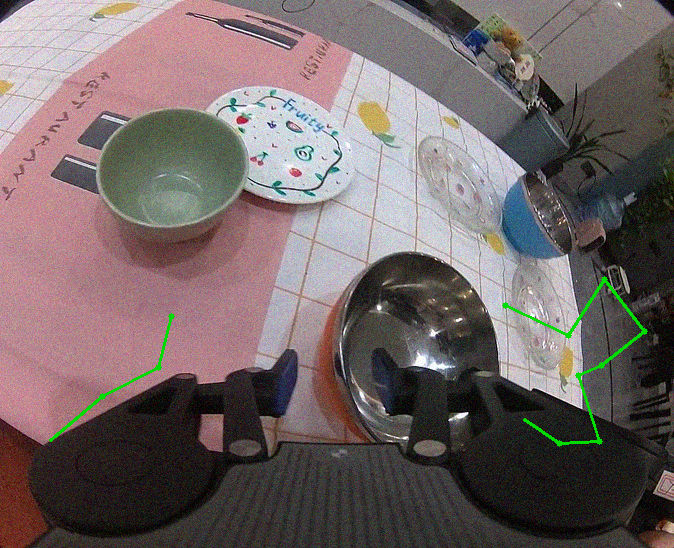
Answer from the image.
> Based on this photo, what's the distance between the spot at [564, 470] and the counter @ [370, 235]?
25.4 centimeters
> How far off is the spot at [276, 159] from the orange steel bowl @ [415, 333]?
18.5 centimeters
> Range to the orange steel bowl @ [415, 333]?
21.9 centimeters
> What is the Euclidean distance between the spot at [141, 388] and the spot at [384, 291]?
17.2 centimeters
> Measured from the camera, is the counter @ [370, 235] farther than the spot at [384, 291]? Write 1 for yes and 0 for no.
1
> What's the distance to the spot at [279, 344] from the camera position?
21.1 centimeters
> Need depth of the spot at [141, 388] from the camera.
15.9 centimeters
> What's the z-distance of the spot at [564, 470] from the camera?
4.2 centimeters
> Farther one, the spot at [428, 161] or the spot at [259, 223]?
the spot at [428, 161]
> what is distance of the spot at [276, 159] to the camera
25.7 centimeters
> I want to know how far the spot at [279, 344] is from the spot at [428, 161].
29.2 centimeters
